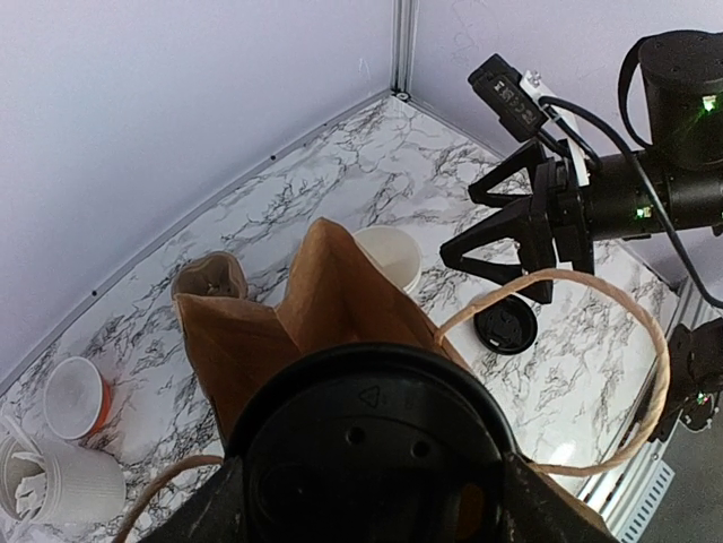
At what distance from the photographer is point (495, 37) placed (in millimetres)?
555

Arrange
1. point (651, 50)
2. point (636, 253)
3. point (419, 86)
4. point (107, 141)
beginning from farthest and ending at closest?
point (419, 86), point (636, 253), point (107, 141), point (651, 50)

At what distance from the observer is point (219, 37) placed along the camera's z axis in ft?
1.478

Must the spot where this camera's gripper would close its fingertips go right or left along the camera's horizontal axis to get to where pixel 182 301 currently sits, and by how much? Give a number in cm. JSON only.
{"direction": "left", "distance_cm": 9.9}

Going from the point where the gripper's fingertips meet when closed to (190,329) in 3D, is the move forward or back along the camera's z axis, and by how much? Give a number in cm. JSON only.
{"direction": "forward", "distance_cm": 8.9}

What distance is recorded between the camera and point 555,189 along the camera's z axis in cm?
20.6

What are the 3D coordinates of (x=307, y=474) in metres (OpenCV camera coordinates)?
(-0.015, 0.050, 0.088)

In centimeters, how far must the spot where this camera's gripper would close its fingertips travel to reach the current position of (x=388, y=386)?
2.6

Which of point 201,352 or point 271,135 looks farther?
point 271,135

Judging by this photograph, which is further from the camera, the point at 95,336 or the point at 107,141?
the point at 95,336

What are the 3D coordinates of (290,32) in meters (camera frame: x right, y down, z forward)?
(-0.126, -0.402, 0.527)

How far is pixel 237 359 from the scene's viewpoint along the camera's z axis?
20.1cm

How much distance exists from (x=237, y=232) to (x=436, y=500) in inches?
22.15

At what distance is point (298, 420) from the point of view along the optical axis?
9.2cm

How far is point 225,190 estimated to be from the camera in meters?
0.631

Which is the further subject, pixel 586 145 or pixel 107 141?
pixel 107 141

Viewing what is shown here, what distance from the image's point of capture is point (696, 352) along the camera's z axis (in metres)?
0.365

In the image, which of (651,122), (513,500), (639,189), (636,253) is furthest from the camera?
(636,253)

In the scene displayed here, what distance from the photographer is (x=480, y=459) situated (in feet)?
0.287

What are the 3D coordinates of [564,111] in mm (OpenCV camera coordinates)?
(116, -99, 191)

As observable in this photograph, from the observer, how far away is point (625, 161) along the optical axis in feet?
0.641

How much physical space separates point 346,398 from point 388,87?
83.2 centimetres

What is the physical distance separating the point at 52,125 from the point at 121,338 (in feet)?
1.068

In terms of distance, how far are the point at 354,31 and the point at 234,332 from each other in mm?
645

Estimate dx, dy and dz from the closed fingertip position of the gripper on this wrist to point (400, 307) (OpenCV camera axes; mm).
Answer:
(15, -39, 96)

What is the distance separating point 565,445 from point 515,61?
0.608 meters

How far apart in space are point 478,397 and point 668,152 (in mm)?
183
